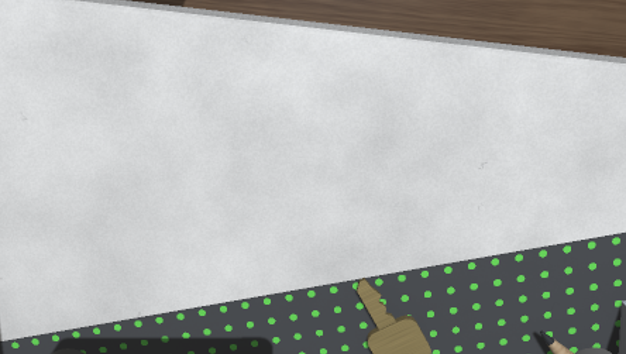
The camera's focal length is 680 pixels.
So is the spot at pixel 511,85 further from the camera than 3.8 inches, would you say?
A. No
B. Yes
B. Yes

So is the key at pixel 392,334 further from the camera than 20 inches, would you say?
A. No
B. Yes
A. No

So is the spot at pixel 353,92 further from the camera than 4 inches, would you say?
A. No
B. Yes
B. Yes

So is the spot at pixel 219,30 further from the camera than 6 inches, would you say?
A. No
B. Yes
B. Yes

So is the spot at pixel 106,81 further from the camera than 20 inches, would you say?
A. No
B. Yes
A. No

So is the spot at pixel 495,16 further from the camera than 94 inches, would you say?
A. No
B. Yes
A. No

